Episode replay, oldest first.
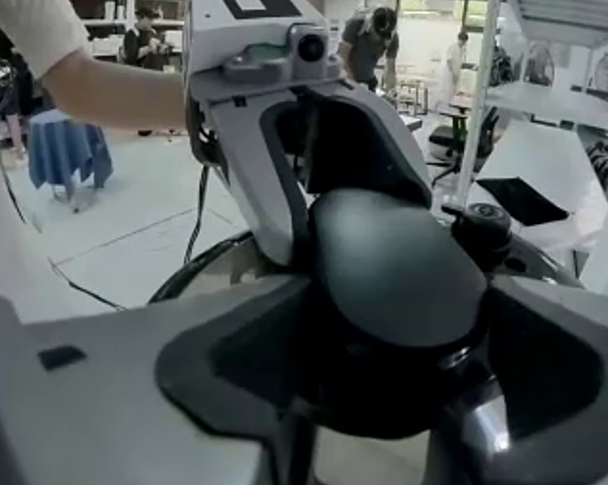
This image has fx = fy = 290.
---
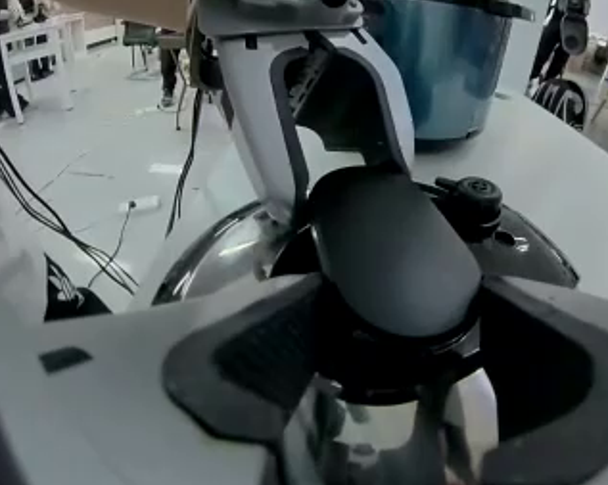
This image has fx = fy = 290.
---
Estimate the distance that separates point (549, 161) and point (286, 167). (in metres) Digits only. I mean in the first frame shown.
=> 1.674
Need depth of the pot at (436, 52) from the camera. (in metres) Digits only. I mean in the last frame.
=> 0.210
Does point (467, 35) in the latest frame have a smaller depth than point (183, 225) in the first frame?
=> Yep
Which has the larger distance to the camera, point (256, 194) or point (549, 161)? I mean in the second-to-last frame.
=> point (549, 161)
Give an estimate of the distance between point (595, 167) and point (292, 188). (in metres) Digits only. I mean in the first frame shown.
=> 1.981
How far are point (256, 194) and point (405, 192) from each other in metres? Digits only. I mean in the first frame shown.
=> 0.072
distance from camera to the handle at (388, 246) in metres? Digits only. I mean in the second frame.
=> 0.108
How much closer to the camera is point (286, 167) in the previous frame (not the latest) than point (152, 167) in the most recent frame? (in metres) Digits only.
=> 1.581
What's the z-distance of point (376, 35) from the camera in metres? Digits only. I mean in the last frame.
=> 0.219
